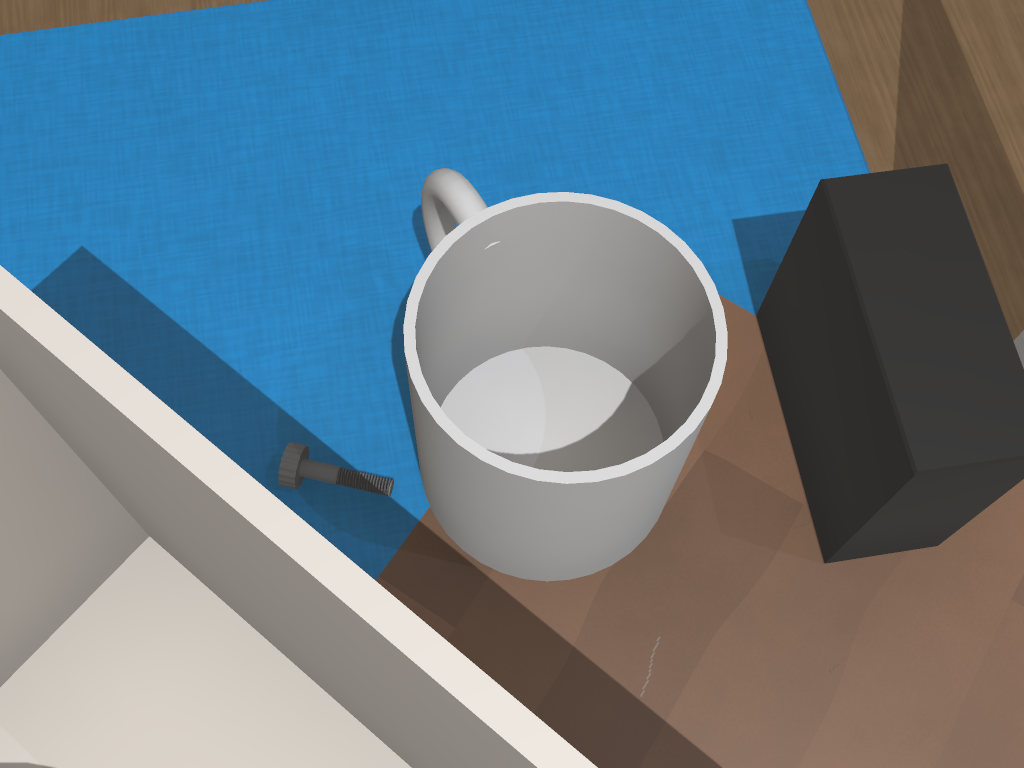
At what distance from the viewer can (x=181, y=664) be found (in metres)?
0.36

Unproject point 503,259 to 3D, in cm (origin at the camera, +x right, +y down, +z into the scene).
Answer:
(-0.2, -3.6, 34.0)

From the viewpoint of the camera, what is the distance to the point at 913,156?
60.88 inches

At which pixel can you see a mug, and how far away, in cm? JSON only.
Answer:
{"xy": [555, 374], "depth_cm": 39.7}

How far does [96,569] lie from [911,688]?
251 millimetres

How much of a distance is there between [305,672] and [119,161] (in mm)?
203

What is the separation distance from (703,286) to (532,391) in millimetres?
100

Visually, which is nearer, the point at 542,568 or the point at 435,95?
the point at 542,568

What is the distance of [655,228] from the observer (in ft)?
1.04

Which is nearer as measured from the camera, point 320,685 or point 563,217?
point 563,217

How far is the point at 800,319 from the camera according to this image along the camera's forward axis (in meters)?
0.37

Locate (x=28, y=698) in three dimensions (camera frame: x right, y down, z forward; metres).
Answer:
(-0.144, 0.094, 0.351)

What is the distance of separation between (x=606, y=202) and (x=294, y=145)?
6.43 inches

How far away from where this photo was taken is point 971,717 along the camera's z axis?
35.9cm

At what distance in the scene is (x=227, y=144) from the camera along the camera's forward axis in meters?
0.44

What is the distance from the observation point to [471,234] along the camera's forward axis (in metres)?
0.32

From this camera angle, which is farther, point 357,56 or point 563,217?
point 357,56

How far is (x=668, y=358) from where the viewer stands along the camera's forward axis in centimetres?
35.7
